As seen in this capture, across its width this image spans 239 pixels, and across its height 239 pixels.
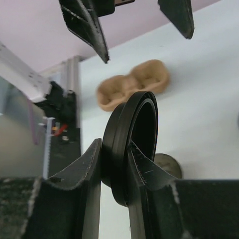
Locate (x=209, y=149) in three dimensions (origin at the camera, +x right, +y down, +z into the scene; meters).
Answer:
(0.205, 0.070, 0.445)

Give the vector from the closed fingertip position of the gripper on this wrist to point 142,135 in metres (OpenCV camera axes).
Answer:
(0.026, -0.002, 0.037)

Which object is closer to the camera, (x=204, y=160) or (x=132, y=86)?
(x=204, y=160)

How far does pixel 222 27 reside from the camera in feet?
1.993

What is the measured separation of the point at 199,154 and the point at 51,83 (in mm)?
433

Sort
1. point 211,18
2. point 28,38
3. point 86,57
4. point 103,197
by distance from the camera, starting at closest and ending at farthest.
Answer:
point 103,197 → point 211,18 → point 28,38 → point 86,57

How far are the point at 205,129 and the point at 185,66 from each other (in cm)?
21.8

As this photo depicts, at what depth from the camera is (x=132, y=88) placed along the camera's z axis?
54.5 cm

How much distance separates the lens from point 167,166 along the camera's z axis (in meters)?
0.379

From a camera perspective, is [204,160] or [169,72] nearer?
[204,160]

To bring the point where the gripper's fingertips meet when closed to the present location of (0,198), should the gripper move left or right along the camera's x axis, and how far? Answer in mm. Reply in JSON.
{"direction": "left", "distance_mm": 16}

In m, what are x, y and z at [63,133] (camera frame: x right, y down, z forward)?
(-0.184, 0.046, 0.631)

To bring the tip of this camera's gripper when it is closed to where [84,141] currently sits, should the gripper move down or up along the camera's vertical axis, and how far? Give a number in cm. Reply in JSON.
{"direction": "down", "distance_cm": 5.0}

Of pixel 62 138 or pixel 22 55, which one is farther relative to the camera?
pixel 22 55

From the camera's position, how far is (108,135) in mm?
127

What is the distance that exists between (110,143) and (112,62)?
643 millimetres

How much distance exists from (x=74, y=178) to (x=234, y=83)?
21.26 inches

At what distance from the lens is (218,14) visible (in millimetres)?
643

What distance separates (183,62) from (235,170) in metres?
0.343

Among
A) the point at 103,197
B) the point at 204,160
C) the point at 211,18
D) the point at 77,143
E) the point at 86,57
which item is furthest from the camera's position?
the point at 86,57

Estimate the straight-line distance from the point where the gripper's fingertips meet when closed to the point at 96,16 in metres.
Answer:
0.111

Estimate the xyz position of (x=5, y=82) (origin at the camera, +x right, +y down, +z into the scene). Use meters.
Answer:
(-0.540, -0.173, 0.908)

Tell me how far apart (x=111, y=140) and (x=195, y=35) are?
25.21 inches

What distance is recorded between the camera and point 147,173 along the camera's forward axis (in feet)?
0.271

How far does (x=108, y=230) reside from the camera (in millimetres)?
442

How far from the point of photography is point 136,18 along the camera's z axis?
2.370 ft

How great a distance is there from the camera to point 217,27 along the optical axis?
2.019ft
